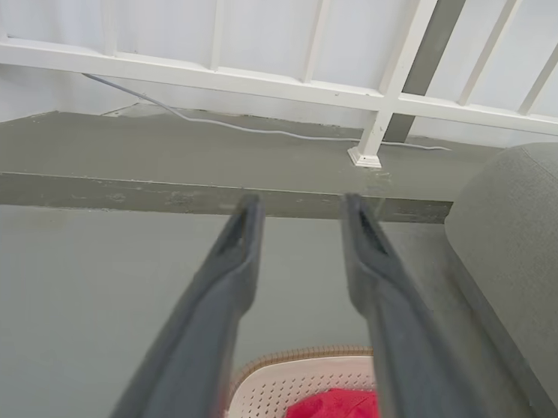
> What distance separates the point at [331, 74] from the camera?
0.999 m.
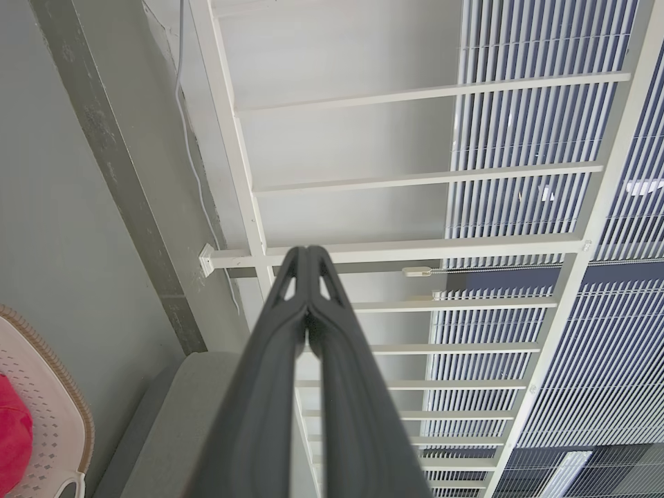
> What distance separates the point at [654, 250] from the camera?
1.036 m.
